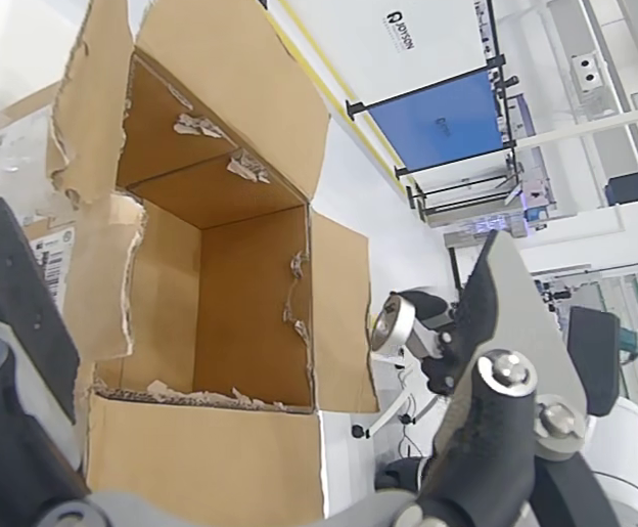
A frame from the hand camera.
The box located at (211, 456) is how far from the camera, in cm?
The depth is 33.6 centimetres.
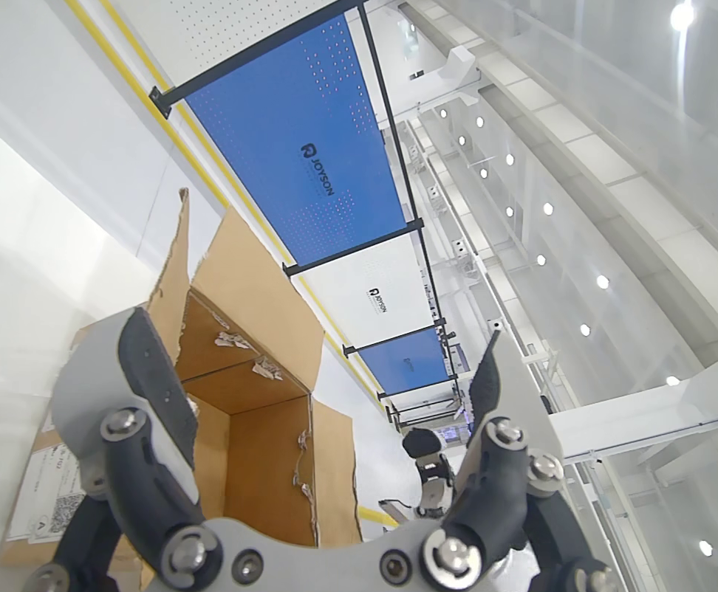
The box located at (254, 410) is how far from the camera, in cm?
The depth is 57.4 centimetres.
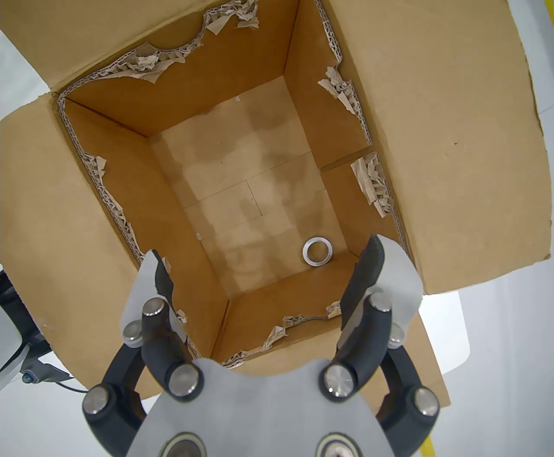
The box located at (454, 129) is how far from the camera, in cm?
The depth is 15.5 centimetres.
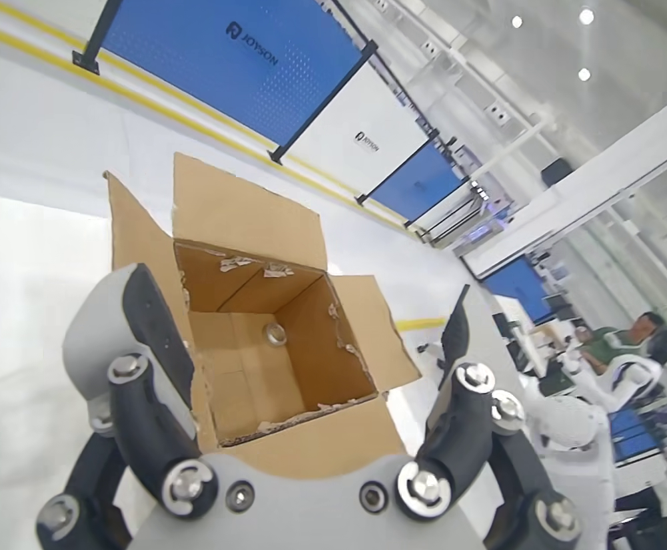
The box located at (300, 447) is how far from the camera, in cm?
The depth is 32.4 centimetres.
